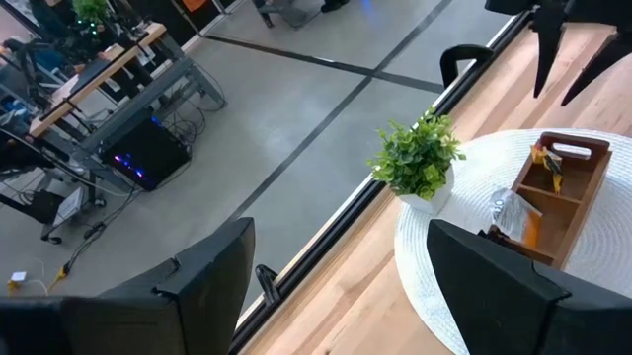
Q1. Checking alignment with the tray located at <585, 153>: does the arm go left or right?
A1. right

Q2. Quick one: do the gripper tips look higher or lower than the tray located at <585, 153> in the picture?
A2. lower

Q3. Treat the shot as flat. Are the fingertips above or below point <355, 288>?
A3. above

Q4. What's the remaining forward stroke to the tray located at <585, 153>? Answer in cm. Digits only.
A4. 29.7

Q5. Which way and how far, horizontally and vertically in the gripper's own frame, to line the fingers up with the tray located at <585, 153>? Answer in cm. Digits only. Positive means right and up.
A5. [33.0, -5.0]

